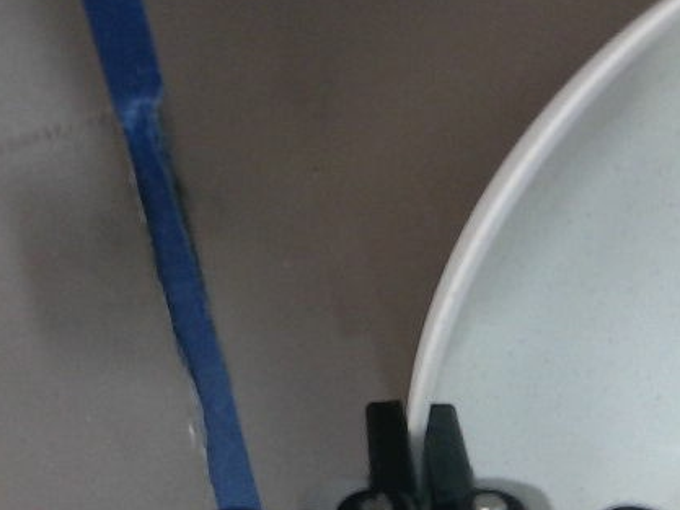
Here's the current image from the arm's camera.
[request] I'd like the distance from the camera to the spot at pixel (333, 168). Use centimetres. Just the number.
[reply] 16
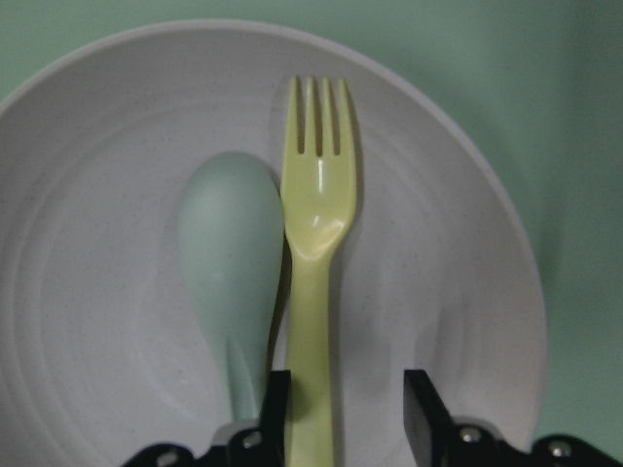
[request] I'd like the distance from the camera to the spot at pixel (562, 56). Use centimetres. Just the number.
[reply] 15
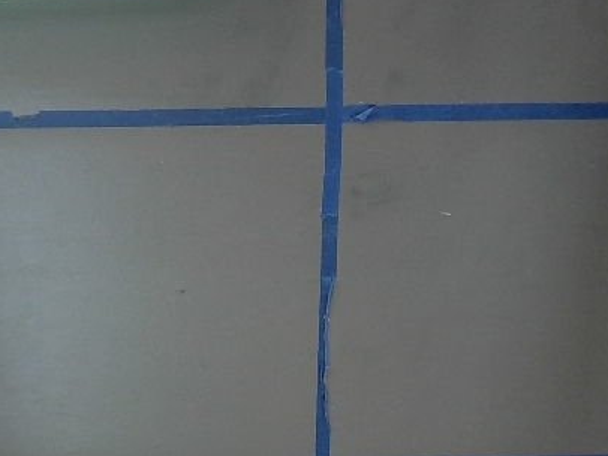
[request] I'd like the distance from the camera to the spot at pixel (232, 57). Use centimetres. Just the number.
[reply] 40
